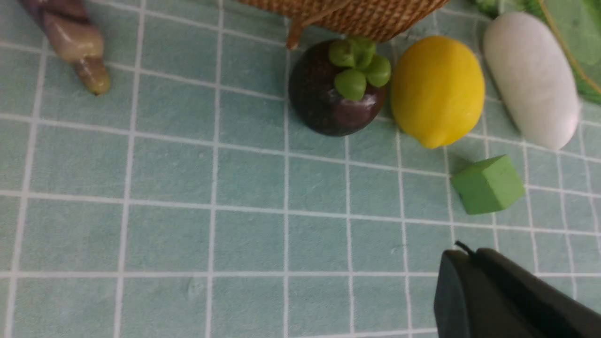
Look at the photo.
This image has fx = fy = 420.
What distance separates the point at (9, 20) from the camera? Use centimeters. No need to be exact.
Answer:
24 cm
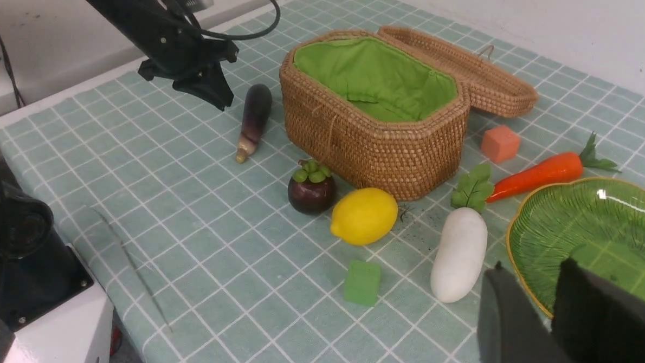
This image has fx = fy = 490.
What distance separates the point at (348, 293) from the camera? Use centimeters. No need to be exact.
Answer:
54 cm
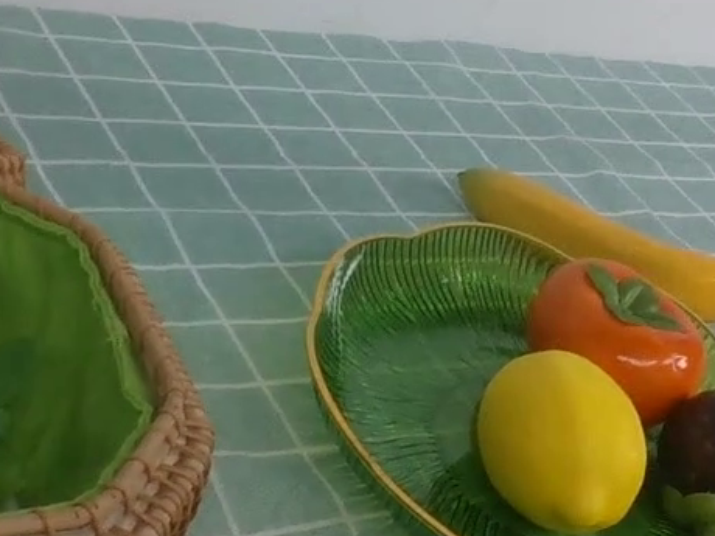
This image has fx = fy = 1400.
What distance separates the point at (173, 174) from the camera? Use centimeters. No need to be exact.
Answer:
75 cm
